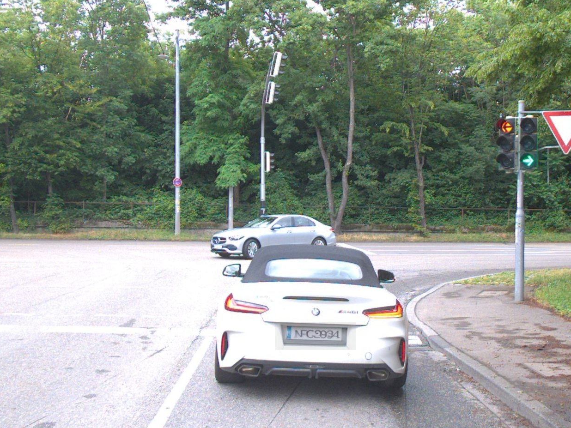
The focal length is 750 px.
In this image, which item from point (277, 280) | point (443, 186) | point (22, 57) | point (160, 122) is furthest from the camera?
point (160, 122)

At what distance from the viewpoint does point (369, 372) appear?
6385 millimetres

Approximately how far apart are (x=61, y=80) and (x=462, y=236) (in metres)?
21.4

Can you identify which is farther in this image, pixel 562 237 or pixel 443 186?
pixel 443 186

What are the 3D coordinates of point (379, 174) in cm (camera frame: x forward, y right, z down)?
(4053, 513, -206)

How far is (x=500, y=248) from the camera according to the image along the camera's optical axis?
31709 mm

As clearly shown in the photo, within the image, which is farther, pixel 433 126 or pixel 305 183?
pixel 305 183

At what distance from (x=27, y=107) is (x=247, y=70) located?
11.6 meters

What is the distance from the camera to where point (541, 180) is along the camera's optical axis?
40.6 meters

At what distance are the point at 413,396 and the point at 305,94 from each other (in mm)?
31869

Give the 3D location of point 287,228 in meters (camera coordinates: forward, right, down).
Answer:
(25.66, 0.06, 0.48)

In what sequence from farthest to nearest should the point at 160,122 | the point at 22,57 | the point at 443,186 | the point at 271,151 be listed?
the point at 160,122 → the point at 271,151 → the point at 443,186 → the point at 22,57

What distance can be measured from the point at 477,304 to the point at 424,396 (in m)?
6.71

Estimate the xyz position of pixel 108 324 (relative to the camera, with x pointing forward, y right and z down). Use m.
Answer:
(10.74, -2.53, 1.51)

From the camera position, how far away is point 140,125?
1794 inches

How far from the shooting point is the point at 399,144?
38622mm

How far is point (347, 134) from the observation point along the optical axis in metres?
39.1

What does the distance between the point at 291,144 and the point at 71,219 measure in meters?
12.7

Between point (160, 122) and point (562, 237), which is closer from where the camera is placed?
point (562, 237)

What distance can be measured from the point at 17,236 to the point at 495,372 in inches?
1327

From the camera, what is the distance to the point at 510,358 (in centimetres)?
830

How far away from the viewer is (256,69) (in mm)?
44467

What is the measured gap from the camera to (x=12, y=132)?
37.9 m
